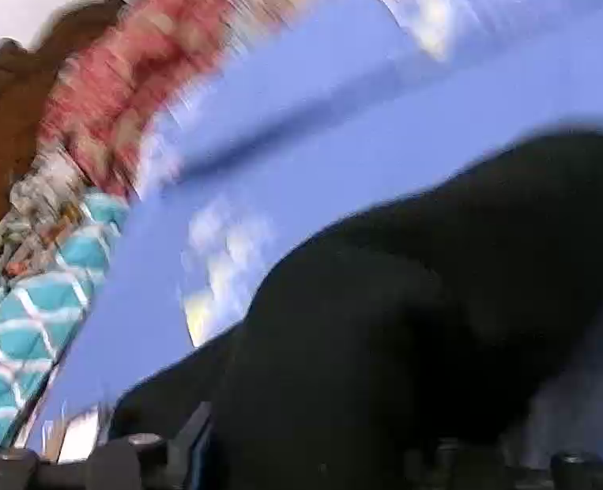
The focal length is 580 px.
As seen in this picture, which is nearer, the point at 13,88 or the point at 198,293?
the point at 198,293

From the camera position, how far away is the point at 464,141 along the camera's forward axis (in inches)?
14.55

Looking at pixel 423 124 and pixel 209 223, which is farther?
pixel 209 223

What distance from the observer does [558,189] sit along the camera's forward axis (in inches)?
5.66

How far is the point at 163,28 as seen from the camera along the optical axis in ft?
3.41

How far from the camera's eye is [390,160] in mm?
435

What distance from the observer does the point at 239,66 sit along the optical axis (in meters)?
0.79

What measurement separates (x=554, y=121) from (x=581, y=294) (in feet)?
0.65

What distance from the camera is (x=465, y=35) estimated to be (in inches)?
18.17

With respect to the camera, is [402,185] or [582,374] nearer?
[582,374]

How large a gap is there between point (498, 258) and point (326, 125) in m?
0.46

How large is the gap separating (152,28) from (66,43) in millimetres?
495

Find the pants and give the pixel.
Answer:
(464, 284)

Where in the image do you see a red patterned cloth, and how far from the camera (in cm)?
(179,5), 103.2 cm

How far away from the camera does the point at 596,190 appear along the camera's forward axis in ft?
0.48

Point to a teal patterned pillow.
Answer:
(20, 322)

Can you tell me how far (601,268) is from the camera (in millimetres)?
141

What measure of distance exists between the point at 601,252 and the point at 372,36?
48.1cm

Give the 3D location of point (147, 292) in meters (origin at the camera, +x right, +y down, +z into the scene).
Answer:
(-0.182, 0.055, 0.681)

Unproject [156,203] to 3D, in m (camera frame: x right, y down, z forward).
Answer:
(-0.234, -0.069, 0.939)
